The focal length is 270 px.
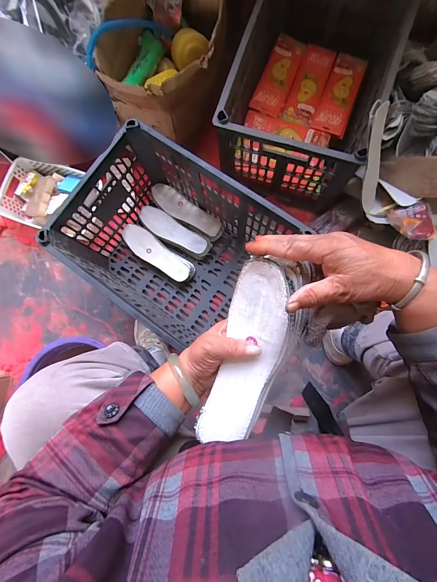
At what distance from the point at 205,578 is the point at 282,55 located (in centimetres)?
110.8

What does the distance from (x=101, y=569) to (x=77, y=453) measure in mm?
125

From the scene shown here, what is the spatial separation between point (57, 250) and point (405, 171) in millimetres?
808

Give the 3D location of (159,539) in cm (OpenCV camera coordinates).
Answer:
(-4.3, 18.3, 19.7)

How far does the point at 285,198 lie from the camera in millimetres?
819

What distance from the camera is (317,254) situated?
0.255 metres

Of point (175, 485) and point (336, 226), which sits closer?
point (175, 485)

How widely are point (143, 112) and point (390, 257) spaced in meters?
0.709

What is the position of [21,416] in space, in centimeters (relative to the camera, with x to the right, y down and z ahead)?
(-23.5, 15.0, 32.0)

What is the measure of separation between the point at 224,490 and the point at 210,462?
0.040m

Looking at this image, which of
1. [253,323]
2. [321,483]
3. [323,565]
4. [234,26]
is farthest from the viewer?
[234,26]

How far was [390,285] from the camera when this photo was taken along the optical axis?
0.773 ft

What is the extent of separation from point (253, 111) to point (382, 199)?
0.446m

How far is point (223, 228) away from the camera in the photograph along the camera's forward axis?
79.9cm

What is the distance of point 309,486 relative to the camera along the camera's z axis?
0.213m

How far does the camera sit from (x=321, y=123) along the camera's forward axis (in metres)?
0.773

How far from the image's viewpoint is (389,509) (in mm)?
196

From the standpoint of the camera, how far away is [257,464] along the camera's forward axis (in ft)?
0.796

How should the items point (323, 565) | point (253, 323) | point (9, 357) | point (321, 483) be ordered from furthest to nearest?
1. point (9, 357)
2. point (253, 323)
3. point (321, 483)
4. point (323, 565)

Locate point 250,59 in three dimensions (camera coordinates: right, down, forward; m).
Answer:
(0.082, -0.588, 0.681)

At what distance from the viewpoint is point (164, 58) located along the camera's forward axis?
29.03 inches

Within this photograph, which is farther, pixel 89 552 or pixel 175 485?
pixel 175 485

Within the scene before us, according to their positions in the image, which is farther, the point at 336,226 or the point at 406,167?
the point at 336,226
